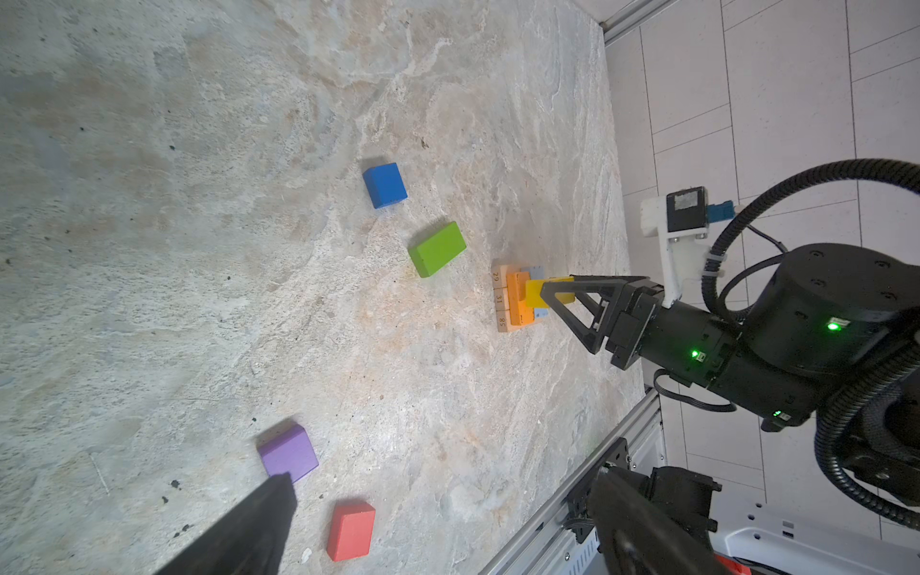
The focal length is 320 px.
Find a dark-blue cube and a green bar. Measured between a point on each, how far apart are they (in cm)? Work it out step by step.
Dark-blue cube: at (381, 178), depth ~ 28.0 cm
Green bar: at (445, 244), depth ~ 32.4 cm
Difference across the image ~ 7.3 cm
Depth difference = 32.4 - 28.0 = 4.4 cm
Distance = sqrt(difference across the image**2 + depth difference**2) = sqrt(7.3**2 + 4.4**2) = 8.5 cm
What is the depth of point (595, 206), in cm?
58.7
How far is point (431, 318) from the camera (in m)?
0.325
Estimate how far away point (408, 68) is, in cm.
32.3
